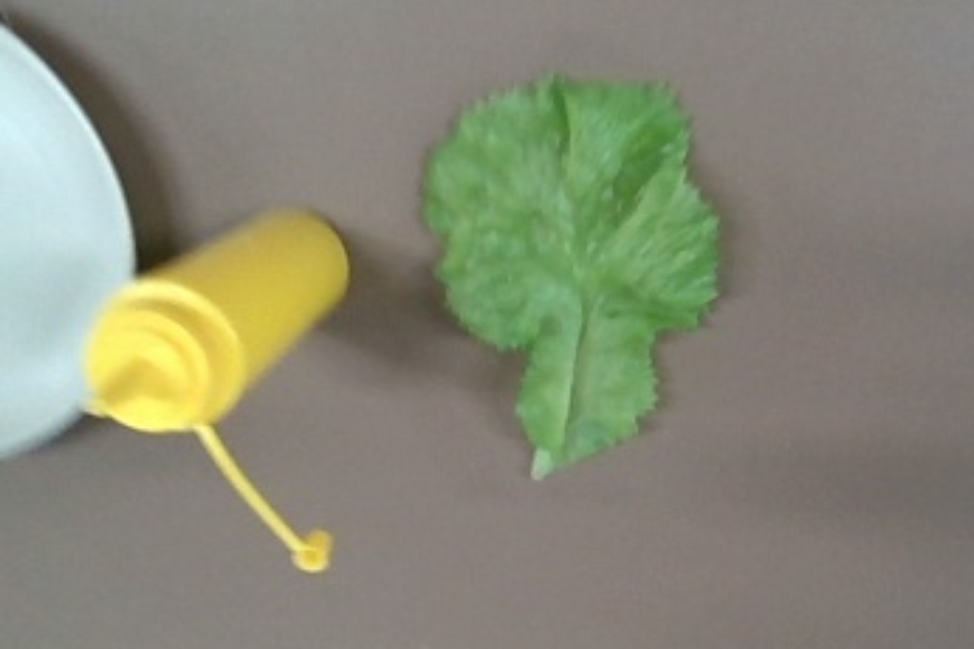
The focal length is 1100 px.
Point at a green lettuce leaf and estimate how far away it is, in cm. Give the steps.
Pixel: (577, 232)
Opposite edges: (525, 85), (639, 425)
Span in pixels = √((639 - 525)² + (425 - 85)²) = 359 px
Physical span ≈ 14.6 cm
Distance from the camera = focal length × physical span / span in pixels = 1100 × 14.6 / 359 = 44.7 cm
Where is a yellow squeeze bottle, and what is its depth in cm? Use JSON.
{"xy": [196, 331], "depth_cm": 32.1}
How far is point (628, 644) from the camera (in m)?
0.518
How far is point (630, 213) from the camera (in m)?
0.431
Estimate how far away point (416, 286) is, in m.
0.462
